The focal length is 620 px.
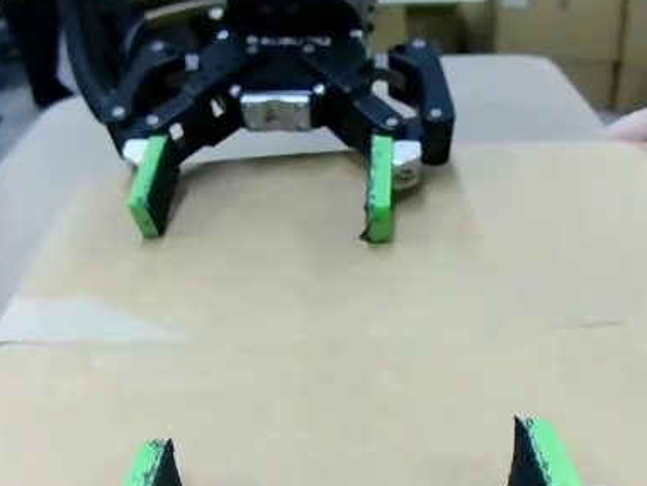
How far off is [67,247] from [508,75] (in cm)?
53.9

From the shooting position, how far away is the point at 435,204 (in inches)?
9.72

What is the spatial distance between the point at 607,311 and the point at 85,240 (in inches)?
7.95

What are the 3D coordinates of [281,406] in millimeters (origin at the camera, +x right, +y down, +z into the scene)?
(-11, 43, 158)

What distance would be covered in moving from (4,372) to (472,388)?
0.467ft

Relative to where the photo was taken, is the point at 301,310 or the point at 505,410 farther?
the point at 301,310

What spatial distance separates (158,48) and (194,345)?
163mm

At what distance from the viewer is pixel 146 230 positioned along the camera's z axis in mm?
239

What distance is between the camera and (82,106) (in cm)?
67.7

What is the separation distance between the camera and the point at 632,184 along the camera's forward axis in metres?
0.248

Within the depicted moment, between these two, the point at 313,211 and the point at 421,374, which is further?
the point at 313,211

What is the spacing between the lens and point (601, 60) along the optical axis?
2.283m

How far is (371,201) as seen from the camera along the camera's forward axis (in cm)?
22.3

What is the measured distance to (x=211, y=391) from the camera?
165mm

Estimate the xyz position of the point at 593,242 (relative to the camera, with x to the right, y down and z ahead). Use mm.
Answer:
(101, -2, 217)

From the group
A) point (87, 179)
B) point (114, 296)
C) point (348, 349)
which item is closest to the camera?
point (348, 349)

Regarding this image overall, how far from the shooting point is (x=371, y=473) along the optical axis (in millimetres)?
139

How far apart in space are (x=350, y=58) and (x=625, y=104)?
98.93 inches

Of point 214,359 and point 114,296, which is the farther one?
point 114,296

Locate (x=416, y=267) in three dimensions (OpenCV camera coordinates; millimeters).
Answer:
(32, 8, 212)

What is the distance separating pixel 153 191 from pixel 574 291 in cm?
16.1

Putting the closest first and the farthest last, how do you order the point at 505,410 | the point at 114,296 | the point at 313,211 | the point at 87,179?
the point at 505,410 < the point at 114,296 < the point at 313,211 < the point at 87,179

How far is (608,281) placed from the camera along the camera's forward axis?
0.647ft
